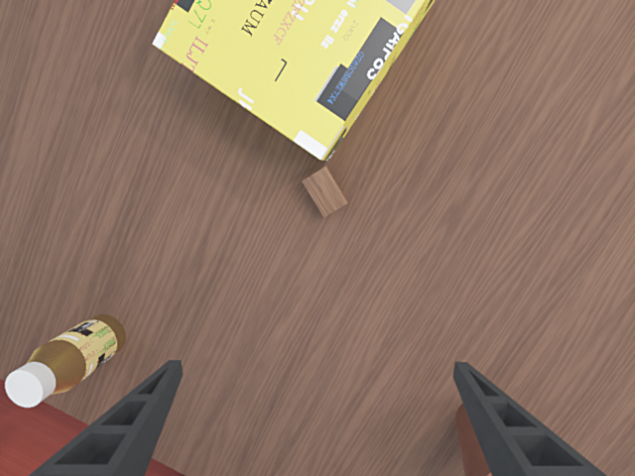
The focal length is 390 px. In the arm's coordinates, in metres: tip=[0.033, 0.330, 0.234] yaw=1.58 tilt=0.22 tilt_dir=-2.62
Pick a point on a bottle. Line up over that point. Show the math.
Bottle: at (65, 360)
Spot straight below the gripper: (340, 252)
Gap right in the image ≈ -0.216 m
Gap up in the image ≈ -0.080 m
Image right, in the arm's axes = (cos(yaw), sin(yaw)) = (cos(1.58), sin(1.58)) = (-0.009, 1.000)
Image up, in the arm's axes = (-sin(yaw), cos(yaw)) = (-1.000, -0.009)
Move = gap right · image right + gap up · image up = -0.216 · (-0.009, 1.000) + (-0.080) · (-1.000, -0.009) = (0.082, -0.215) m
Goal = tip + move = (0.033, 0.330) + (0.082, -0.215) = (0.115, 0.115) m
Length of the move = √(0.082² + (-0.215)²) = 0.230 m
Lined up already (within 0.02 m)? 0.230 ≥ 0.02, so no
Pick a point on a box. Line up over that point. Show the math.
Box: at (294, 57)
Spot straight below the gripper: (340, 252)
Gap right in the image ≈ -0.031 m
Gap up in the image ≈ 0.145 m
Image right, in the arm's axes = (cos(yaw), sin(yaw)) = (cos(1.58), sin(1.58)) = (-0.009, 1.000)
Image up, in the arm's axes = (-sin(yaw), cos(yaw)) = (-1.000, -0.009)
Move = gap right · image right + gap up · image up = -0.031 · (-0.009, 1.000) + 0.145 · (-1.000, -0.009) = (-0.145, -0.032) m
Goal = tip + move = (0.033, 0.330) + (-0.145, -0.032) = (-0.112, 0.298) m
Length of the move = √((-0.145)² + (-0.032)²) = 0.148 m
Lined up already (within 0.02 m)? 0.148 ≥ 0.02, so no
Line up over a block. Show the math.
Block: at (325, 191)
Spot straight below the gripper: (340, 252)
Gap right in the image ≈ -0.012 m
Gap up in the image ≈ 0.055 m
Image right, in the arm's axes = (cos(yaw), sin(yaw)) = (cos(1.58), sin(1.58)) = (-0.009, 1.000)
Image up, in the arm's axes = (-sin(yaw), cos(yaw)) = (-1.000, -0.009)
Move = gap right · image right + gap up · image up = -0.012 · (-0.009, 1.000) + 0.055 · (-1.000, -0.009) = (-0.055, -0.012) m
Goal = tip + move = (0.033, 0.330) + (-0.055, -0.012) = (-0.022, 0.318) m
Length of the move = √((-0.055)² + (-0.012)²) = 0.056 m
Lined up already (within 0.02 m)? 0.056 ≥ 0.02, so no
